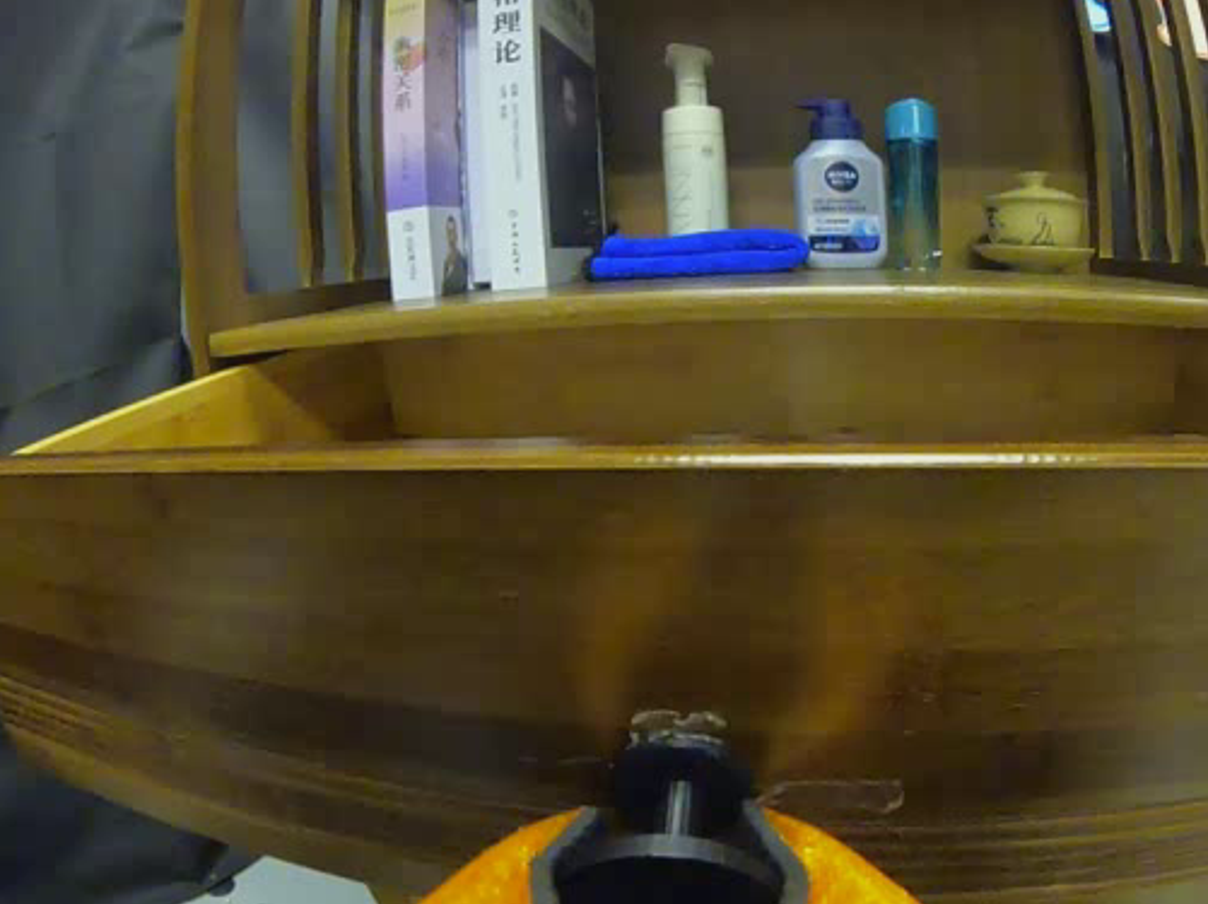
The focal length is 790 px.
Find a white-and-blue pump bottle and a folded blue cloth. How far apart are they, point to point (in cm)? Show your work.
White-and-blue pump bottle: at (842, 184), depth ≈ 47.0 cm
Folded blue cloth: at (698, 251), depth ≈ 45.3 cm
Offset in the image plane ≈ 11.6 cm
Depth offset = 47.0 - 45.3 = 1.7 cm
Total distance = √(offset in the image plane² + depth offset²) = √(11.6² + 1.7²) = 11.7 cm
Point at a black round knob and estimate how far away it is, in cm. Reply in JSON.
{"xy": [673, 864], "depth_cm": 10.6}
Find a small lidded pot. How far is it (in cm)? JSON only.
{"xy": [1030, 220], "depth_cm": 46.7}
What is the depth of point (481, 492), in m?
0.121
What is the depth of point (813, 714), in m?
0.132
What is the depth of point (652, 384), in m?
0.420
